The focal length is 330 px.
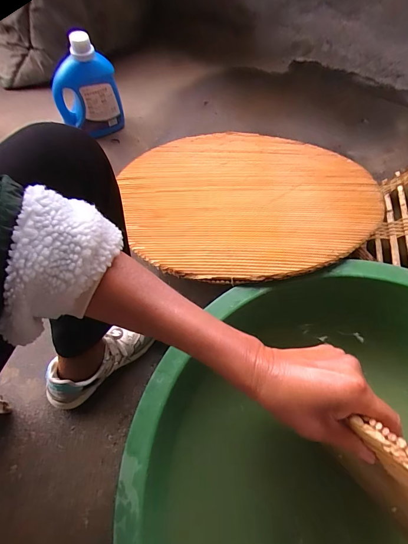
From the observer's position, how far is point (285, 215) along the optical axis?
2.371 feet

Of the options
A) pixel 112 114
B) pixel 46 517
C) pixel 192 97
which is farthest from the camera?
pixel 192 97

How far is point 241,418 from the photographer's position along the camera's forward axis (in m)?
0.67

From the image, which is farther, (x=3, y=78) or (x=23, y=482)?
(x=3, y=78)

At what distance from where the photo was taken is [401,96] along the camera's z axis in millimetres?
1154

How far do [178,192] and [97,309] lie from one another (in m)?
0.56

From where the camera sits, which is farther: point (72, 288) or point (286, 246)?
point (286, 246)

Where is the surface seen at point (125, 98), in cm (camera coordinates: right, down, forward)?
(-28.9, -64.3, 123.7)

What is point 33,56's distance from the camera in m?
1.16

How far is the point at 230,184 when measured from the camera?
0.82 m

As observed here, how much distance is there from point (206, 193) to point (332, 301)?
14.96 inches

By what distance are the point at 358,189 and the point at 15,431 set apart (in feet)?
2.96

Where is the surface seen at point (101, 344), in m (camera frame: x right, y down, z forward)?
(-0.193, 0.135, 0.626)

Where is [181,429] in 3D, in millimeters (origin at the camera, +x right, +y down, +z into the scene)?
(-47, 323, 685)

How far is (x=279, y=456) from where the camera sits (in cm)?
64.5

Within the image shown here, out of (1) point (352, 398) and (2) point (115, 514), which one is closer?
(1) point (352, 398)

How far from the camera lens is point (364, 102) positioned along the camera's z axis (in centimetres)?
115.9

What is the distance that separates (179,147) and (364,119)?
670 mm

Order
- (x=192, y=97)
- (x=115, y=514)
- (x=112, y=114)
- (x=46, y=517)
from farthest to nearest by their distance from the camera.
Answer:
1. (x=192, y=97)
2. (x=112, y=114)
3. (x=46, y=517)
4. (x=115, y=514)

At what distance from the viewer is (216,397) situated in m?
0.67

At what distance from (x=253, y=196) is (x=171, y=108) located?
0.68 metres

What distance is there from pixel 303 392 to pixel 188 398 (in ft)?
1.51

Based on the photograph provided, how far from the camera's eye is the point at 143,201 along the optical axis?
0.80 meters
